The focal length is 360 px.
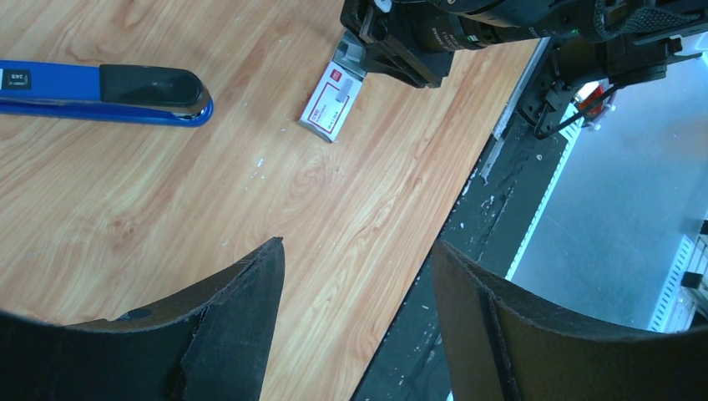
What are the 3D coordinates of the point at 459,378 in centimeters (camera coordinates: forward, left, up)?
(10.9, -3.0, -5.3)

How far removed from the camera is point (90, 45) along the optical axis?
0.908 feet

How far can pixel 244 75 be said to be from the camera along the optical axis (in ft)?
1.066

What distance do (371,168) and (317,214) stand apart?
75mm

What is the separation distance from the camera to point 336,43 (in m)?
0.359

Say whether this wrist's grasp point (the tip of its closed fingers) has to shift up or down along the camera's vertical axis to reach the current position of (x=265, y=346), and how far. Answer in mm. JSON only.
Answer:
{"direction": "down", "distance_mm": 31}

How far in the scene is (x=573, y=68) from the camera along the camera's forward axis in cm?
45.1

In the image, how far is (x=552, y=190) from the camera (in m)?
0.495

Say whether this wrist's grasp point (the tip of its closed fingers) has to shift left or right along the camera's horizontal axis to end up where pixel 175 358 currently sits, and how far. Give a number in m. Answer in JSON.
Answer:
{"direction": "left", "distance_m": 0.030}

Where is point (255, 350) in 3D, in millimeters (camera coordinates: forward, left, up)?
(108, 31, -44)

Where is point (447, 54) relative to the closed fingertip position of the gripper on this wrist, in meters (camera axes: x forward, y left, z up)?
(0.130, -0.069, 0.134)

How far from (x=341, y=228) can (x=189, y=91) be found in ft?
0.616

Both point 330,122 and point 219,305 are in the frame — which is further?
point 330,122

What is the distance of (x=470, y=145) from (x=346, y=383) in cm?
30.4

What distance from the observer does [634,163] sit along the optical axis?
572 millimetres

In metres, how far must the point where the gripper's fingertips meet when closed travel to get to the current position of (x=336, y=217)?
0.221

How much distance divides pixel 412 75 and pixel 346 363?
0.962 feet

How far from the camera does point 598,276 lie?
1.792 feet

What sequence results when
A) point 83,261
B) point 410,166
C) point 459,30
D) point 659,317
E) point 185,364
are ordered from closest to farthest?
point 185,364, point 459,30, point 83,261, point 410,166, point 659,317

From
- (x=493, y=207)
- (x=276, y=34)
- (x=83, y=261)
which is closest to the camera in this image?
(x=83, y=261)

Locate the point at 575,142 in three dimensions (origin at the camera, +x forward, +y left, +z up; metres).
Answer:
(0.510, -0.306, 0.088)

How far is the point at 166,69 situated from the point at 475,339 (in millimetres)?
259

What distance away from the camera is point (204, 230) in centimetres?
31.8

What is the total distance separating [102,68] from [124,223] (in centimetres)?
12.0

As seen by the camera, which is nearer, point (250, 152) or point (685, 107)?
point (250, 152)

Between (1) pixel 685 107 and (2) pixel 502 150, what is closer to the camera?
(2) pixel 502 150

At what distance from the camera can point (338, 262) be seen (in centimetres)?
37.3
